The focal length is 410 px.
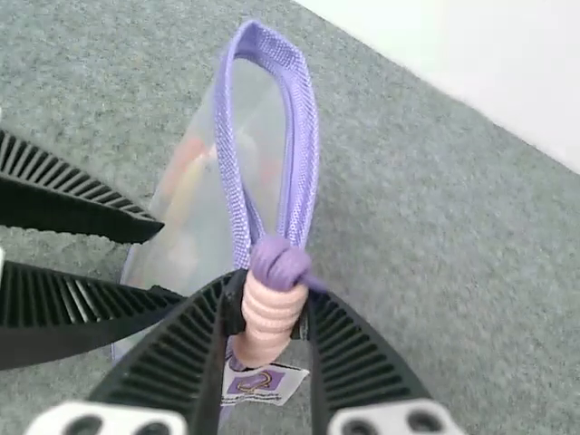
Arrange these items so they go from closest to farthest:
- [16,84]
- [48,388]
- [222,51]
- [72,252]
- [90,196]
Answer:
[90,196] < [48,388] < [72,252] < [16,84] < [222,51]

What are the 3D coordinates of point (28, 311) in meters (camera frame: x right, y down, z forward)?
(-0.079, 0.027, 0.119)

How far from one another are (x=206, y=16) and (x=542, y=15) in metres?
0.366

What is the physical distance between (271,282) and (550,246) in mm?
452

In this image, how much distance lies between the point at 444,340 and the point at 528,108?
0.315 metres

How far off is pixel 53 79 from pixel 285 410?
36.0cm

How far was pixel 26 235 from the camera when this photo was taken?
1.032 ft

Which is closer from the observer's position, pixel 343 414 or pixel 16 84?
pixel 343 414

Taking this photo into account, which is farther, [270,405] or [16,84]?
[16,84]

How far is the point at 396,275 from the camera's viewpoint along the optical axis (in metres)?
0.386

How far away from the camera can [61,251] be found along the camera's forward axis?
1.035 feet

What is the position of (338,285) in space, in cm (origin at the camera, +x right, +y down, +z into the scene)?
(3.6, 6.0, 36.5)

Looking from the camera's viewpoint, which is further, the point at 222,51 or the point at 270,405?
the point at 222,51

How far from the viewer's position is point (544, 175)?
1.675 feet

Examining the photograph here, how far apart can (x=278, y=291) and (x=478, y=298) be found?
13.61 inches

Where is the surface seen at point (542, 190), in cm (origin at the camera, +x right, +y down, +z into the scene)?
(29.5, -3.3, 49.6)

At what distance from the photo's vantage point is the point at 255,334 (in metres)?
0.115

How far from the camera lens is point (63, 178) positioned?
5.86 inches

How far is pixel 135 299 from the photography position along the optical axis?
0.473ft

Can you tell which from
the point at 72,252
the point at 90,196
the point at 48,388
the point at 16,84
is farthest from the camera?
the point at 16,84

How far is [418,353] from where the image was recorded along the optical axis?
1.163 feet

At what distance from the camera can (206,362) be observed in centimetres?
9.1

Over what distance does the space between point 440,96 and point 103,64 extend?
15.55 inches
